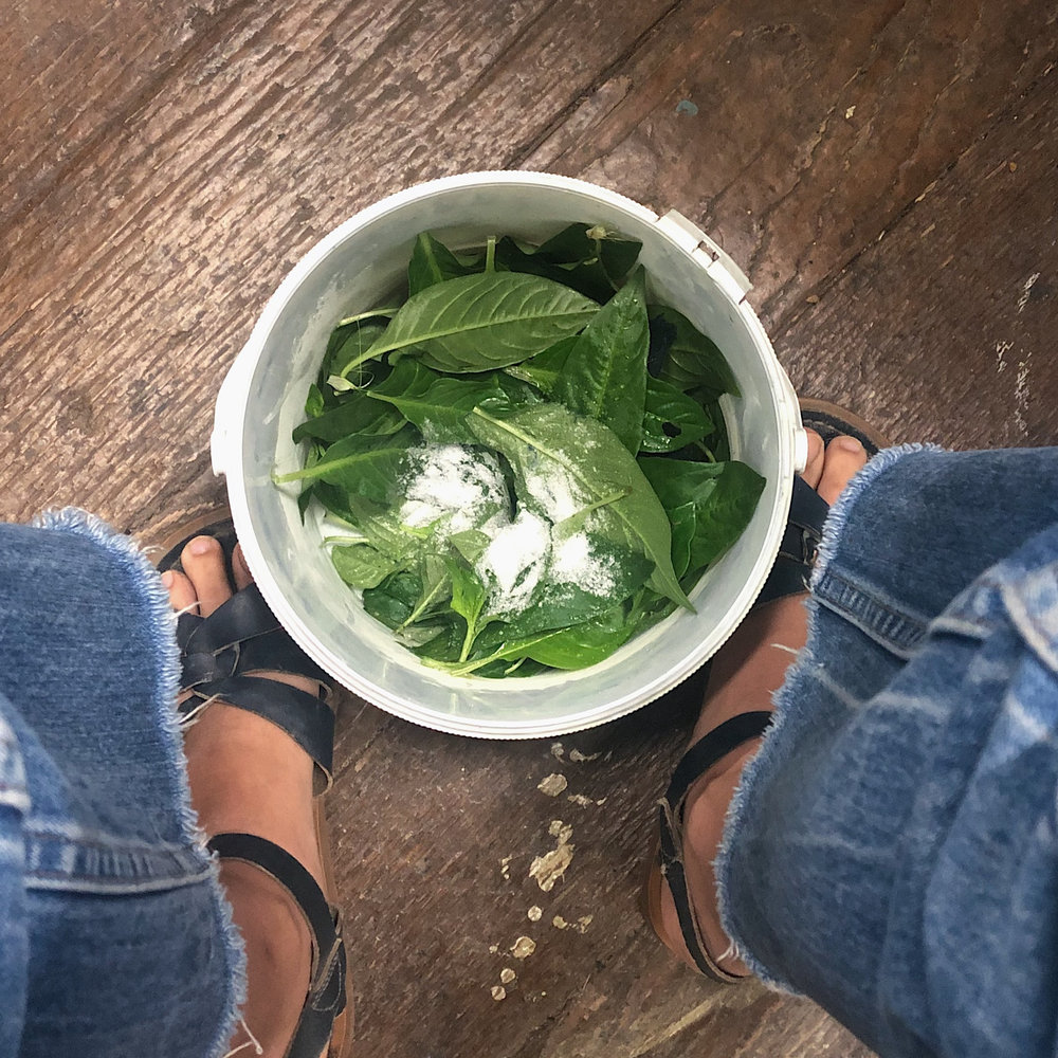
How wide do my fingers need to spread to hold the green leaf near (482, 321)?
1.5 in
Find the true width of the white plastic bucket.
9.0 in
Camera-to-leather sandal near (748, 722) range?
22.3 in
